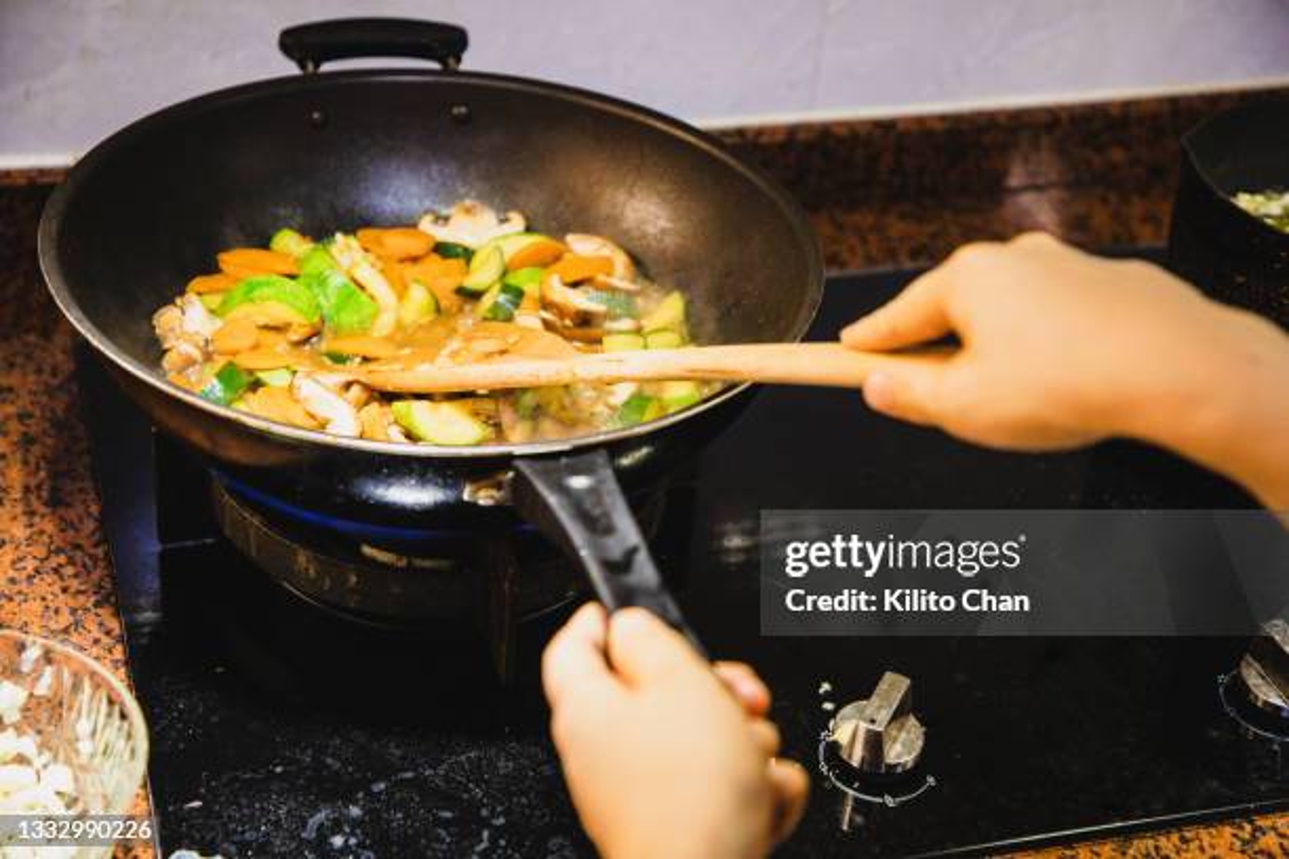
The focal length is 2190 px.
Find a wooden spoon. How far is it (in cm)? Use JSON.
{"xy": [645, 369], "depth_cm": 84.6}
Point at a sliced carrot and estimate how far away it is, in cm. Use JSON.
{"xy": [255, 262], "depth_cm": 101.6}
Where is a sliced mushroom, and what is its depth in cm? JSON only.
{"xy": [470, 224], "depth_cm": 105.6}
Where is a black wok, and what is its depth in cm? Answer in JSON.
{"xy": [401, 177], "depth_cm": 106.4}
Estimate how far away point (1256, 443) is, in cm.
68.9
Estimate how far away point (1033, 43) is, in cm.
121.7
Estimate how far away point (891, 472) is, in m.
1.037
